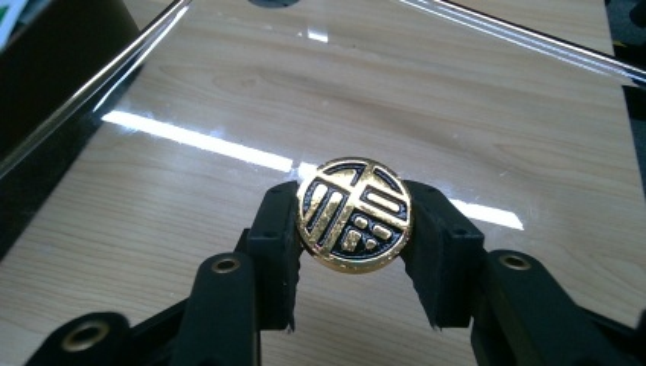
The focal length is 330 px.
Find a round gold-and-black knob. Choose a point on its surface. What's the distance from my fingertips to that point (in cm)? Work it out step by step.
Where the fingertips would meet: at (348, 202), depth ≈ 11.2 cm
Round gold-and-black knob: at (354, 214), depth ≈ 8.7 cm
Ahead = object depth - fingertip depth = 8.7 - 11.2 = -2.5 cm
Right of the fingertips ≈ 0.0 cm
Down from the fingertips ≈ 0.2 cm
Total distance = √(ahead² + right² + down²) = √((-2.5)² + 0.0² + 0.2²) = 2.5 cm
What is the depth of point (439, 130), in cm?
19.9
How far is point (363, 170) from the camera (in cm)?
9.3
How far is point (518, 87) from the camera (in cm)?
21.5
